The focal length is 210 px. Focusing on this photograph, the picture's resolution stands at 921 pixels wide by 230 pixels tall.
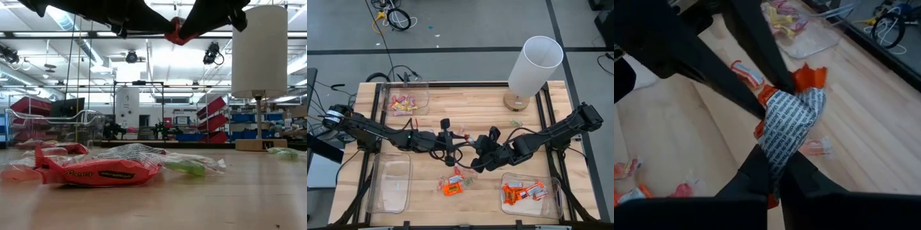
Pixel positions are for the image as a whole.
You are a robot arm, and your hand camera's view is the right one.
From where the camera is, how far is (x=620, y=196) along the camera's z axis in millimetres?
249

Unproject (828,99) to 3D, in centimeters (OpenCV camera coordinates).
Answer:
(11.3, -2.9, 40.1)

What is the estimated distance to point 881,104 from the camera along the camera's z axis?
40.8 centimetres

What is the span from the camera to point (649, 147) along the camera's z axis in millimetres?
302

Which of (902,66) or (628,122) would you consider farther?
(902,66)

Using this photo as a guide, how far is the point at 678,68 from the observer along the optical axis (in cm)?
12.8

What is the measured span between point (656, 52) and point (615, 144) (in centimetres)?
27.2

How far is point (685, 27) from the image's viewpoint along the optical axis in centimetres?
9.5

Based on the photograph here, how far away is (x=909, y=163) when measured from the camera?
343 mm

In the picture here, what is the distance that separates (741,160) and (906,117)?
31.0cm

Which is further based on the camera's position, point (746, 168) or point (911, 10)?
point (911, 10)

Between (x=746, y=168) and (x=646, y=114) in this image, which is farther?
(x=646, y=114)

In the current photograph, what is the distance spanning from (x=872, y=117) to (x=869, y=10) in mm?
2406

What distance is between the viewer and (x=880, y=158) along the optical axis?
34.2 centimetres

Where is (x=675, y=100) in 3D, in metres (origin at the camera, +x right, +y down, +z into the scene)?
(-0.164, -0.027, 0.357)

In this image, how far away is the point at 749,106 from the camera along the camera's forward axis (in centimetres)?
10.0

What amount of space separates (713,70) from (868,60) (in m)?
0.467
